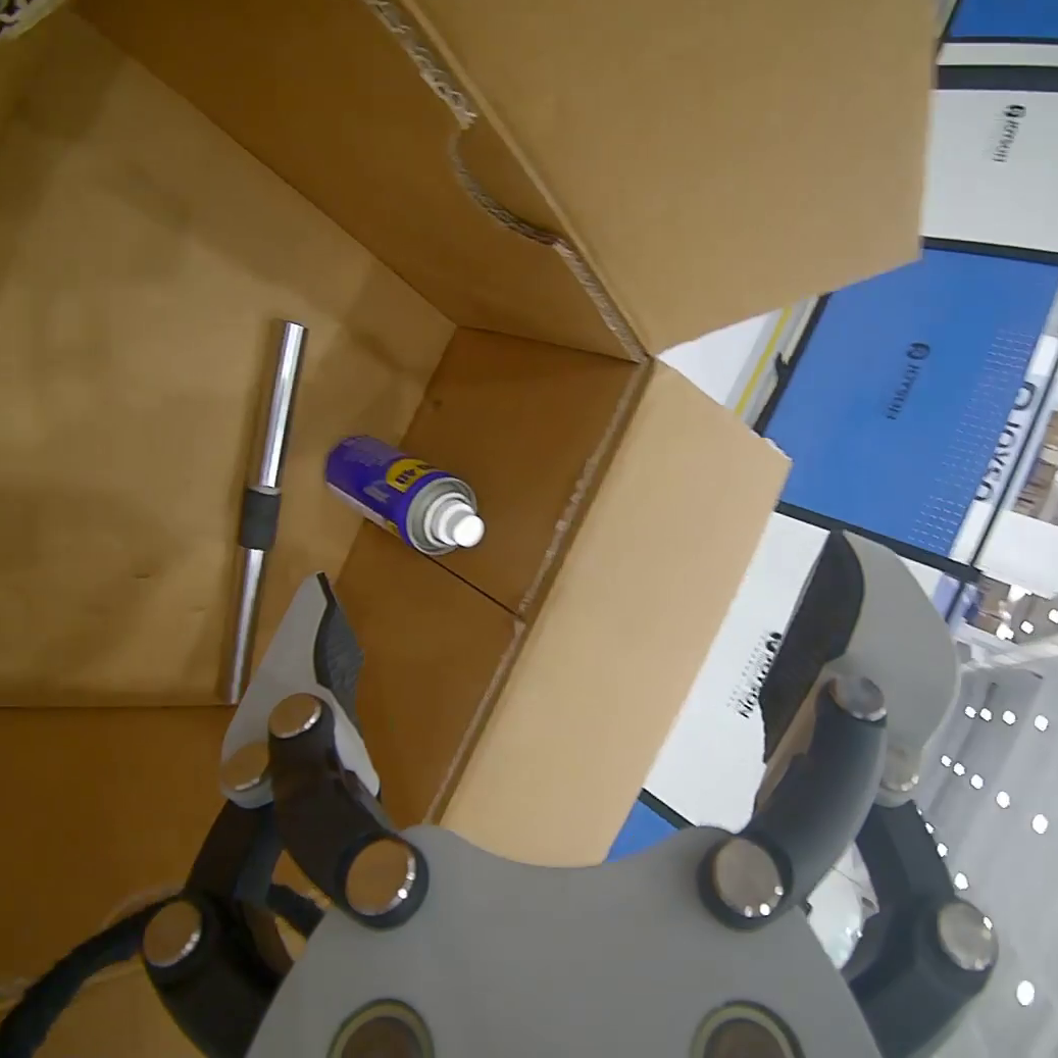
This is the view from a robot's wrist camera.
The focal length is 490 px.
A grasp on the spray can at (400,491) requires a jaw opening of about 4.1 centimetres.
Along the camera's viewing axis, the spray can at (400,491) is 25.8 centimetres out.
